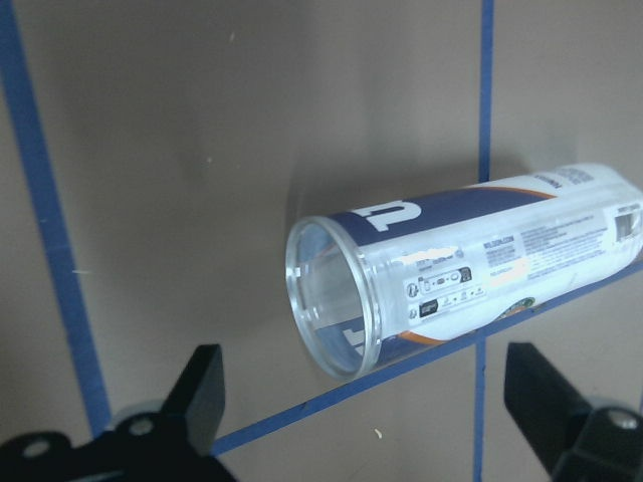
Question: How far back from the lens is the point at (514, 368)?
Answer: Roughly 13.7 cm from the viewpoint.

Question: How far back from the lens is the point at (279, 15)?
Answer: Roughly 21.8 cm from the viewpoint.

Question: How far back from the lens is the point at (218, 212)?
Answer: Roughly 22.3 cm from the viewpoint.

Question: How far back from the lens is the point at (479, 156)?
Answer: Roughly 29.7 cm from the viewpoint.

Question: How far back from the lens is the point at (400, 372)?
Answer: Roughly 30.3 cm from the viewpoint.

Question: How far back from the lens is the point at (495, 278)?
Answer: Roughly 21.6 cm from the viewpoint.

